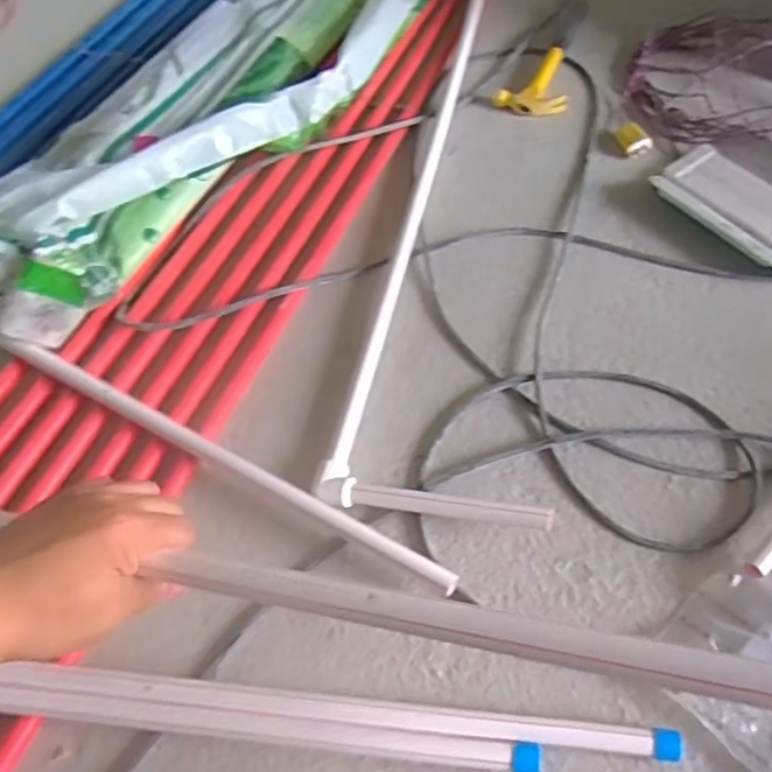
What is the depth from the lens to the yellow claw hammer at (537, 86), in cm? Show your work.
Opposite edges: (494, 107), (564, 49)
Real size across the line of sight: about 13.7 cm
Size in the image = sqrt((564 - 494)^2 + (107 - 49)^2) = 91 px
Focal length: about 690 px
Distance = focal length * real size / size in the image = 690 * 13.7 / 91 = 103.9 cm
